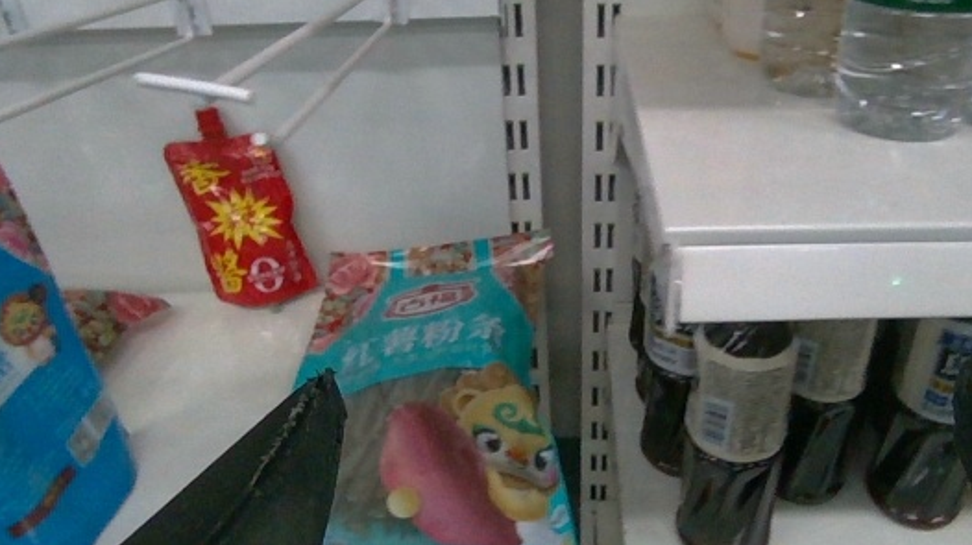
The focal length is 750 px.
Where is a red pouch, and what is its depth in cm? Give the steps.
Position in the image: (243, 222)
Edges: (203, 110), (276, 304)
Span in the image = sqrt((276 - 203)^2 + (304 - 110)^2) = 207 px
Physical span ≈ 17.6 cm
Distance = focal length * physical span / span in the image = 750 * 17.6 / 207 = 63.8 cm
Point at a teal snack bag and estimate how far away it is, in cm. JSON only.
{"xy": [449, 460], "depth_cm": 44.1}
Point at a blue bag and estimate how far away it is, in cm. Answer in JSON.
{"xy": [26, 407], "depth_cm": 41.7}
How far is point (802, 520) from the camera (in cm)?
52.4
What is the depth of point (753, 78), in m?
0.441
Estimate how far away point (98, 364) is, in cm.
59.7
